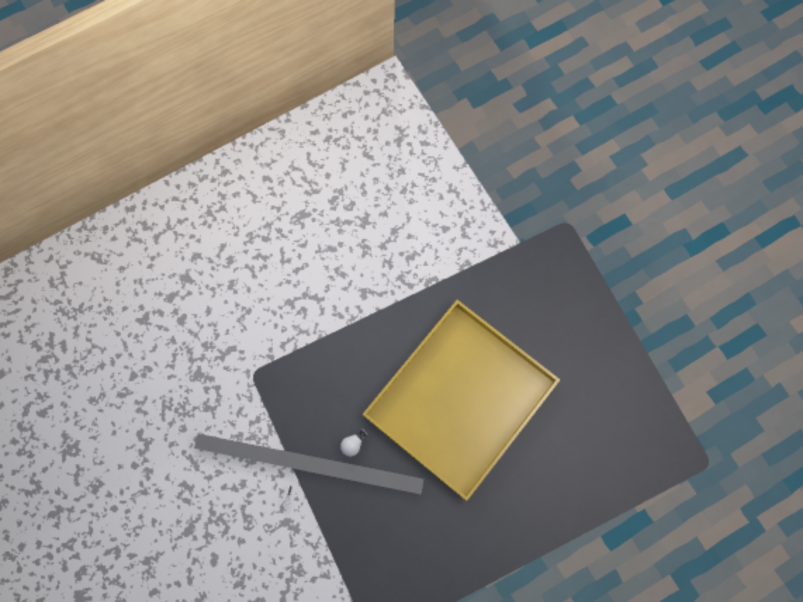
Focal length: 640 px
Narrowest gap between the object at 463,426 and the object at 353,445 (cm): 1.4 cm
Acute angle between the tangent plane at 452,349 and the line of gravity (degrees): 90°
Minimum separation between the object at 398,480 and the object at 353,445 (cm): 1.0 cm
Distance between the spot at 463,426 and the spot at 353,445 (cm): 14.6 cm
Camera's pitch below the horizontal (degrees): 75°
